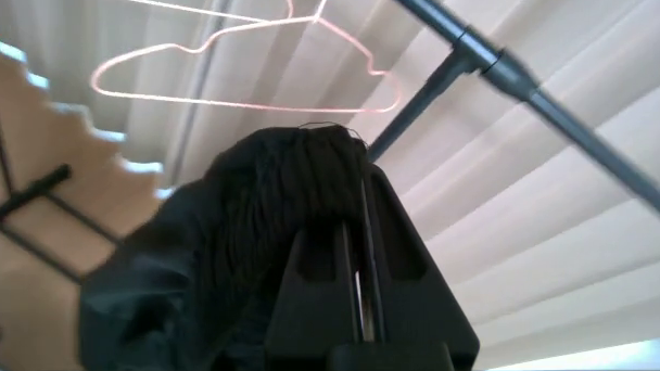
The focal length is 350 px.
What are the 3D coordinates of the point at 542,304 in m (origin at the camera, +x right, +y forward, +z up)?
(0.673, 1.123, -0.377)

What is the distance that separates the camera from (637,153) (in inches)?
27.89

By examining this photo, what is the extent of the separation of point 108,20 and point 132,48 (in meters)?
0.098

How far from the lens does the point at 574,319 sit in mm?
1116

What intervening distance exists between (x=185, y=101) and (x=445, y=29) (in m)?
0.861

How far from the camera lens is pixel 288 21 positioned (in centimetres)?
81.5

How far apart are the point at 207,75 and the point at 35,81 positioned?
34.61 inches

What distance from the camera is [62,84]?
131.0cm

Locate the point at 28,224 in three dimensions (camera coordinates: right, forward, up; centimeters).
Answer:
(-94.8, 107.1, -12.2)

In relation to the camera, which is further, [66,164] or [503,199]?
[66,164]

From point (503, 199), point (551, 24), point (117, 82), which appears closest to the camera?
point (551, 24)

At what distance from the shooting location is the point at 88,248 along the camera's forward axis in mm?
1118

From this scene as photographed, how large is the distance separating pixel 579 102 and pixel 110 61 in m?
1.322

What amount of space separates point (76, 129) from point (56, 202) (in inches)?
12.40

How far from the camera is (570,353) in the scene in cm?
121.1

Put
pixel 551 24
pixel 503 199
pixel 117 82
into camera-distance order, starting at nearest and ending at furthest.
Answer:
pixel 551 24 → pixel 503 199 → pixel 117 82

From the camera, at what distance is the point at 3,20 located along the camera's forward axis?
126.1 centimetres

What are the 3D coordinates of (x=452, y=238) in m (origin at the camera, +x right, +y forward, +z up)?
(0.372, 1.078, -0.160)

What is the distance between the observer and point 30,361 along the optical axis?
3.003ft

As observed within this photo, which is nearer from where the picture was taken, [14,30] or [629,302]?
[629,302]

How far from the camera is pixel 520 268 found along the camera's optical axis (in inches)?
41.50

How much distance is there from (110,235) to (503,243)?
1251mm
